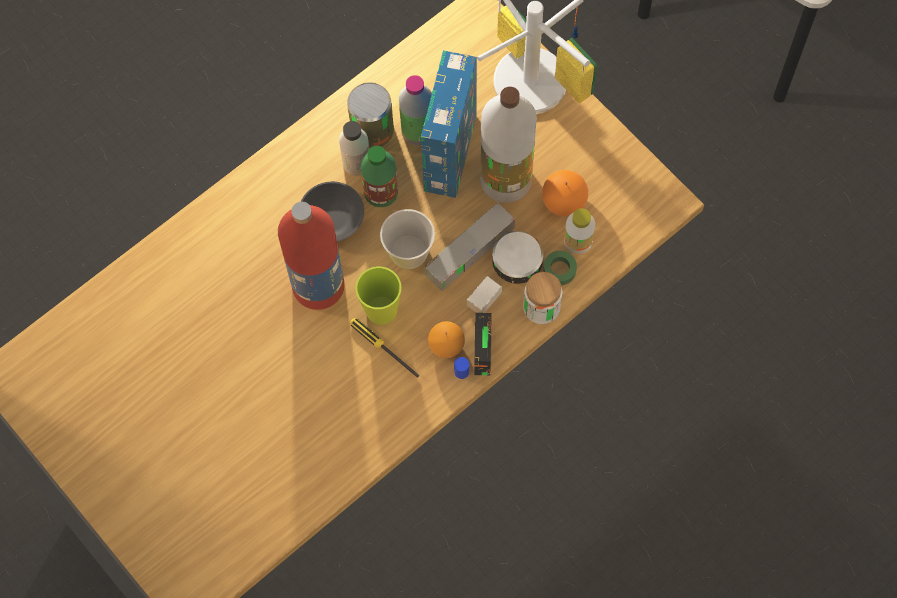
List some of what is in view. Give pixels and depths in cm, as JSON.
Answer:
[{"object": "can", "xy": [517, 256], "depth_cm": 288.7}, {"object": "jar", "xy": [542, 297], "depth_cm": 279.7}]

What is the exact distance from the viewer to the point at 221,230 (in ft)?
9.673

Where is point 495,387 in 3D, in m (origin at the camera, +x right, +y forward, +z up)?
(0.102, 3.815, -0.194)

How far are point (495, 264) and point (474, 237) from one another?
0.058 meters

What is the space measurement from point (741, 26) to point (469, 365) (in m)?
1.648

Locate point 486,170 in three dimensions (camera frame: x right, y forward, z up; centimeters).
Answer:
(6.3, 287.8, 21.3)

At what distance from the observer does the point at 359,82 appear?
3.045 metres

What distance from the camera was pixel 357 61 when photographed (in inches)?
161.59

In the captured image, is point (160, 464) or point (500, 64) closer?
point (160, 464)

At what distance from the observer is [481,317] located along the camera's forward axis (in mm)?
2811

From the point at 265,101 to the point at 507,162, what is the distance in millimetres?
1386

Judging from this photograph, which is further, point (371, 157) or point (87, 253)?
point (87, 253)

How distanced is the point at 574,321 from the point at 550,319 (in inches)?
39.74

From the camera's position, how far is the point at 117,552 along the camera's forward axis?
9.036 ft

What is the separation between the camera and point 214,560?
274.8 centimetres

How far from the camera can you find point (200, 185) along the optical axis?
13.109 ft

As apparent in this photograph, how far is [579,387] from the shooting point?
12.509ft

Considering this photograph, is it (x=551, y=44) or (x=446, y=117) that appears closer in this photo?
(x=446, y=117)
